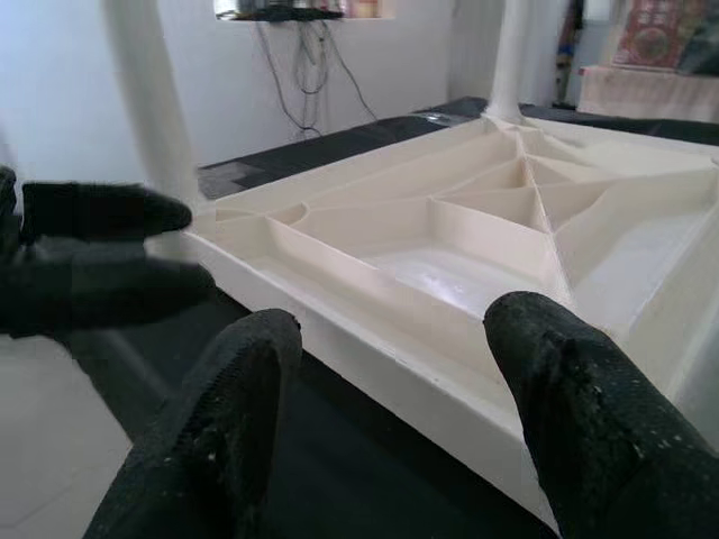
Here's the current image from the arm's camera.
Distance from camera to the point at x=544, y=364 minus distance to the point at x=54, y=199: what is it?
-5.2 inches.
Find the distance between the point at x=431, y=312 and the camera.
8.5 inches.
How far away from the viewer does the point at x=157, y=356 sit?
9.7 inches.
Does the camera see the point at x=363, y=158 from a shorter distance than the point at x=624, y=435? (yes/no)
No.
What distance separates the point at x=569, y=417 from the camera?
2.7 inches.
